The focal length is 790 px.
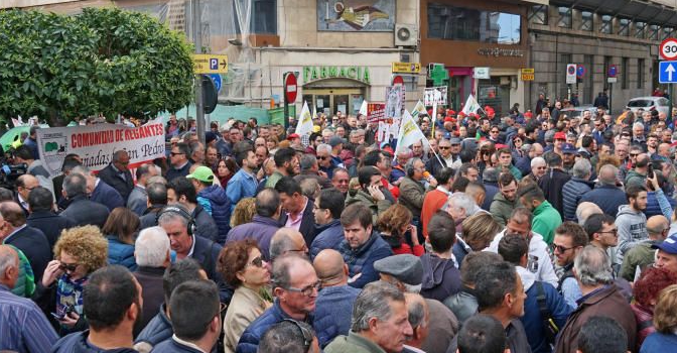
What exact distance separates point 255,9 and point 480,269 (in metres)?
24.2

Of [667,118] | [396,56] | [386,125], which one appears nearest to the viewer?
[386,125]

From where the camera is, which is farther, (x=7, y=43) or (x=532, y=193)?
(x=7, y=43)

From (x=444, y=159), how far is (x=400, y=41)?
17.8 m

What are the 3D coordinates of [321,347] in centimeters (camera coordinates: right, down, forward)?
(-9, 92, 426)

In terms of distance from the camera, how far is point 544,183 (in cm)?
937

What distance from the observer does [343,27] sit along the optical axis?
28.9 metres

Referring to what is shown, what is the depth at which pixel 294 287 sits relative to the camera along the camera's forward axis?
416 cm

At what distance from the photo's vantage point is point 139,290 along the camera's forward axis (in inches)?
145

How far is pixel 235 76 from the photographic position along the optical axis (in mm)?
27419

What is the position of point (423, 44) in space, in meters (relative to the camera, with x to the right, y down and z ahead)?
(3.20, -4.94, 29.61)

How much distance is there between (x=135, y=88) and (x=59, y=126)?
3.99 ft

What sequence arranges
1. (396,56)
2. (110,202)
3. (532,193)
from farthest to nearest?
(396,56)
(110,202)
(532,193)

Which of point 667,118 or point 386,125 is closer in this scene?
point 386,125

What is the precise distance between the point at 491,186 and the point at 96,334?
6.22 meters

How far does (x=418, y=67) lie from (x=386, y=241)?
17935 millimetres

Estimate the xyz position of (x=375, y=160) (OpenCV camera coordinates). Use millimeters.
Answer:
(442, -187, 9467)

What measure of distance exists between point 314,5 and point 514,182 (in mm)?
21622

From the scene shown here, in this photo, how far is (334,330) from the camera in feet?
14.2

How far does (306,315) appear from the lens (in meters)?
4.37

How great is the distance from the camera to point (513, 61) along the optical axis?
114ft

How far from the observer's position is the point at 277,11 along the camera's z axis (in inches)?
1102

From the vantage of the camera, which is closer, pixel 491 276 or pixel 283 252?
pixel 491 276
